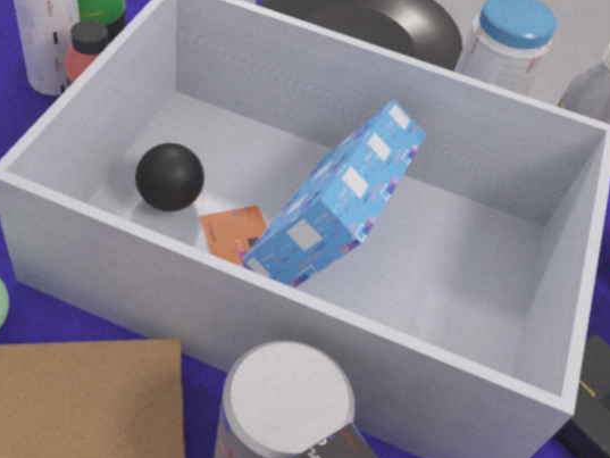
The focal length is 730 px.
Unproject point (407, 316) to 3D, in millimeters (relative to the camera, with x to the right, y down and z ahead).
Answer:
(80, 69, 582)

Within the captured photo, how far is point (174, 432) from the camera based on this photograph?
0.473m

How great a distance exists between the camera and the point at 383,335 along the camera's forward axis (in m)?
0.428

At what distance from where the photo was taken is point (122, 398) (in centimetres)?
48.2

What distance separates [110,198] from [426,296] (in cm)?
27.4

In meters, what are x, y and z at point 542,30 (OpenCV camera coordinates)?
(0.193, -0.162, 0.615)

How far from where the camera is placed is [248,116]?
0.697 m

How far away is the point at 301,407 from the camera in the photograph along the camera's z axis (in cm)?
40.3

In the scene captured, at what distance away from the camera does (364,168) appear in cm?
52.1

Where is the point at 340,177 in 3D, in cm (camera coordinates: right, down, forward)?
(2.3, -3.4, 49.6)

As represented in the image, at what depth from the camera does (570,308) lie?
0.476m

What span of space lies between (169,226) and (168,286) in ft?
0.442

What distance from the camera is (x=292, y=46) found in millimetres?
621

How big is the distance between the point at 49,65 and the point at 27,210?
8.98 inches

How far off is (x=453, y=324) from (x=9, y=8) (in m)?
0.553

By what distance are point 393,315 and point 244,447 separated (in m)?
0.221

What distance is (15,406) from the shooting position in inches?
18.35

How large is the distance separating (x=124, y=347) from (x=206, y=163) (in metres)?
0.208
